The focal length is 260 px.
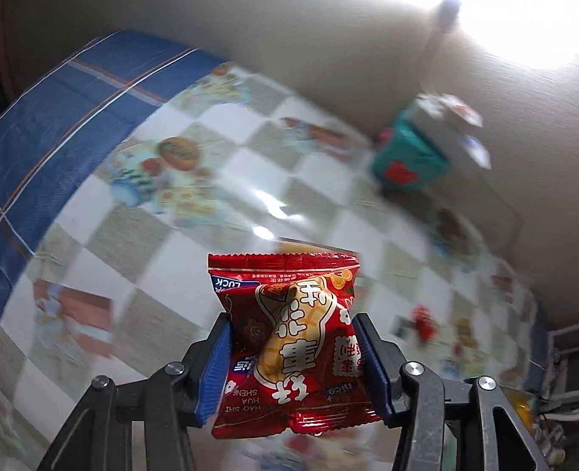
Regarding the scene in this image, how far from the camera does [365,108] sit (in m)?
0.335

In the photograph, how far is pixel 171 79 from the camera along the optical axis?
293 millimetres

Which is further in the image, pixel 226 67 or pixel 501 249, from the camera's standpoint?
pixel 501 249

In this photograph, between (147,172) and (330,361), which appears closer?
(330,361)

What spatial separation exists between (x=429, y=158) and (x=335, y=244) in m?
0.157

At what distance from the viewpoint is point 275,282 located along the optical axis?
0.348 feet

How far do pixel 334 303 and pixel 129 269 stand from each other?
0.603ft

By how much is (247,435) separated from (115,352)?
0.153 meters

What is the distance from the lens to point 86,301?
6.67 inches

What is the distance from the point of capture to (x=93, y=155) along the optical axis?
21.9cm

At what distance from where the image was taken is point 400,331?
260mm

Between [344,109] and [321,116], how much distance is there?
0.039m

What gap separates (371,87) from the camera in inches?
11.98

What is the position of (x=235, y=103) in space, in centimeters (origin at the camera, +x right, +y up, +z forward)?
(-7.1, 17.5, 30.9)

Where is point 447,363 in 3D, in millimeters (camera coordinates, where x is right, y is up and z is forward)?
(206, -163, 265)

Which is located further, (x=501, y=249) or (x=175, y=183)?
(x=501, y=249)

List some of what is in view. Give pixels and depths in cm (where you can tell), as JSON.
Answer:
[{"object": "checked tablecloth", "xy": [208, 231], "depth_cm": 23.3}, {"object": "blue cloth", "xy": [16, 150]}, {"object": "red peanut snack packet", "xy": [288, 343], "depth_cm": 9.3}]

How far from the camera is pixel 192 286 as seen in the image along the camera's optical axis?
210mm
